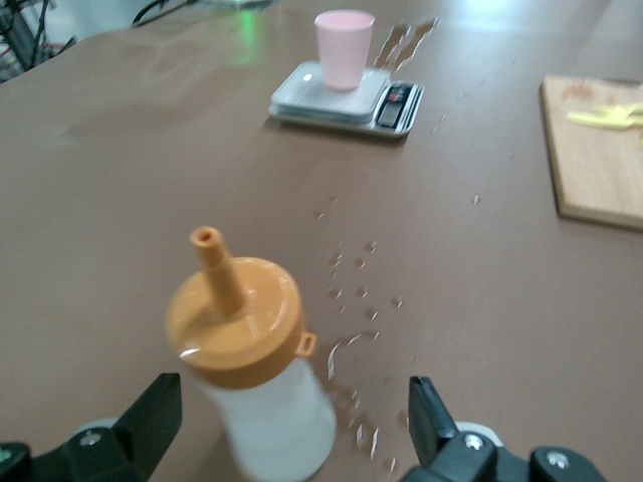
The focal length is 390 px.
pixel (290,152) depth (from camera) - 51.1cm
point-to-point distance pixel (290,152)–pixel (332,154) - 5.4cm
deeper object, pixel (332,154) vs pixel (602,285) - pixel (332,154)
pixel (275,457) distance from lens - 21.9cm
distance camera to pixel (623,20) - 84.7cm
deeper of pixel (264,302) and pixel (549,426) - pixel (549,426)
